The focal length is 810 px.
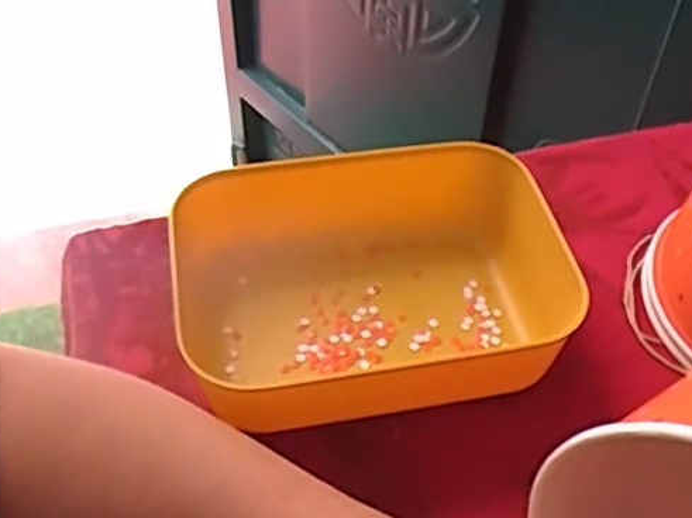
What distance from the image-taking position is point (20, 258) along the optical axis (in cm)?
167.6

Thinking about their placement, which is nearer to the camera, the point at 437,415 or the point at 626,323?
the point at 437,415

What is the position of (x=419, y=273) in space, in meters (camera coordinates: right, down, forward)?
(0.042, 0.008, 0.462)

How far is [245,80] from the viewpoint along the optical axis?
50.37 inches

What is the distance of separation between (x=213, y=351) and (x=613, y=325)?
0.216 m

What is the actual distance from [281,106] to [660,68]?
2.613 feet

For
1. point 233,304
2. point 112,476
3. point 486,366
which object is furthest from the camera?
point 233,304

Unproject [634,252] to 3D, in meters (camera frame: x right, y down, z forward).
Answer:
(0.172, -0.004, 0.480)

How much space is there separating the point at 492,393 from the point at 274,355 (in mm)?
115

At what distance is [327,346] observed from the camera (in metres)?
0.427

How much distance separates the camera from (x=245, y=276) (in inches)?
18.14

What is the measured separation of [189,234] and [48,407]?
0.150m

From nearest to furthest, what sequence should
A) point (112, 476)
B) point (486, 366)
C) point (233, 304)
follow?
point (112, 476)
point (486, 366)
point (233, 304)

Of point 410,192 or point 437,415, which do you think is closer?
point 437,415

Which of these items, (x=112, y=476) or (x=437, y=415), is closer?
(x=112, y=476)

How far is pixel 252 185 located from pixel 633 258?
0.226 meters

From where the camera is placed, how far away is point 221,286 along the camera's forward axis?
44.7 centimetres

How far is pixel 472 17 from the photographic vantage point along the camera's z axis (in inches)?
30.69

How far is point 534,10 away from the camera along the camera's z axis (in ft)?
2.371

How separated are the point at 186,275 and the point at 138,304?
0.109ft

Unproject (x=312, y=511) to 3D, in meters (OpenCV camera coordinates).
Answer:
(-0.013, 0.094, 0.302)

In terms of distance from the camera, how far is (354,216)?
0.470m

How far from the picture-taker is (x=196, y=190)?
43.1cm
